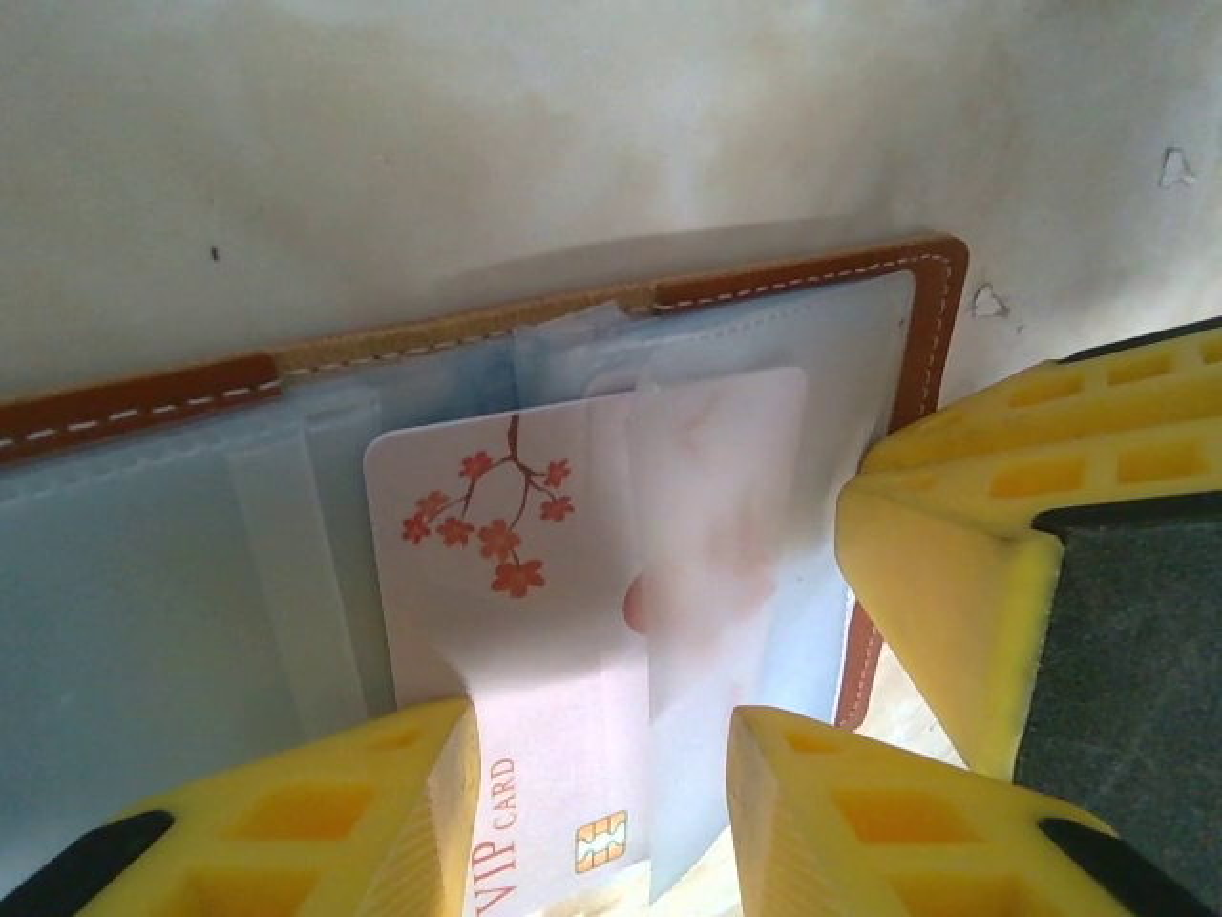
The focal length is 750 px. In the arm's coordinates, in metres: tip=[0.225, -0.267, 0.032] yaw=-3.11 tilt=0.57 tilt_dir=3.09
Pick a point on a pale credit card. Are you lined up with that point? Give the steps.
Pale credit card: pixel (516, 631)
Spot straight below the gripper: (551, 673)
Offset right in the image ≈ -0.006 m
Offset up in the image ≈ 0.009 m
Image right, in the arm's axes = (cos(yaw), sin(yaw)) = (cos(-3.11), sin(-3.11)) = (-1.000, -0.032)
Image up, in the arm's axes = (-sin(yaw), cos(yaw)) = (0.032, -1.000)
Move = offset right × image right + offset up × image up = -0.006 × (-1.000, -0.032) + 0.009 × (0.032, -1.000) = (0.006, -0.009) m
Target = tip + move = (0.225, -0.267) + (0.006, -0.009) = (0.231, -0.276) m
Distance to move = √(0.006² + (-0.009)²) = 0.011 m
Lined up (within 0.02 m)? 0.011 < 0.02, so yes
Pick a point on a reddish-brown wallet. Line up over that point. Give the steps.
Reddish-brown wallet: pixel (802, 291)
Spot straight below the gripper: (551, 673)
Offset right in the image ≈ 0.040 m
Offset up in the image ≈ 0.047 m
Image right, in the arm's axes = (cos(yaw), sin(yaw)) = (cos(-3.11), sin(-3.11)) = (-1.000, -0.032)
Image up, in the arm's axes = (-sin(yaw), cos(yaw)) = (0.032, -1.000)
Move = offset right × image right + offset up × image up = 0.040 × (-1.000, -0.032) + 0.047 × (0.032, -1.000) = (-0.038, -0.048) m
Target = tip + move = (0.225, -0.267) + (-0.038, -0.048) = (0.187, -0.315) m
Distance to move = √((-0.038)² + (-0.048)²) = 0.061 m
Lined up before moving (within 0.02 m)? 0.061 ≥ 0.02, so no
